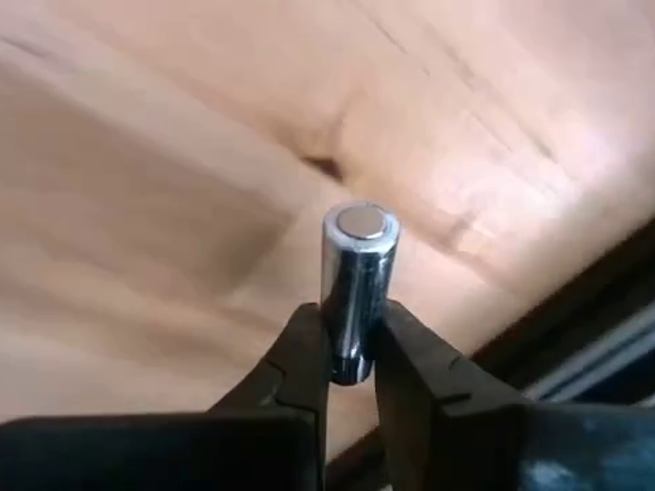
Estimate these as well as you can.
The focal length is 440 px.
Depth-wise, point <590, 233> or the small silvery battery @ <356, 273>: which comes first? Reply in plain English.
Of the two, point <590, 233> and the small silvery battery @ <356, 273>, the one nearest the camera is the small silvery battery @ <356, 273>.
Depth-wise, point <650, 138> or point <145, 116>: which comes first? Reply in plain English.
Of the two, point <650, 138> and point <145, 116>, the one nearest the camera is point <145, 116>.
Depth-wise, point <407, 152> or point <591, 419>: which comes first? Reply in plain English.
Of the two, point <407, 152> and point <591, 419>, the one nearest the camera is point <591, 419>.
Depth-wise, point <247, 228> or point <542, 337>: which comes first? Reply in plain English.
Of the two, point <247, 228> and point <542, 337>, the one nearest the camera is point <247, 228>.
Distance between the small silvery battery @ <356, 273> and point <145, 116> please
Reply in plain English.
The distance from the small silvery battery @ <356, 273> to point <145, 116> is 5.0cm.
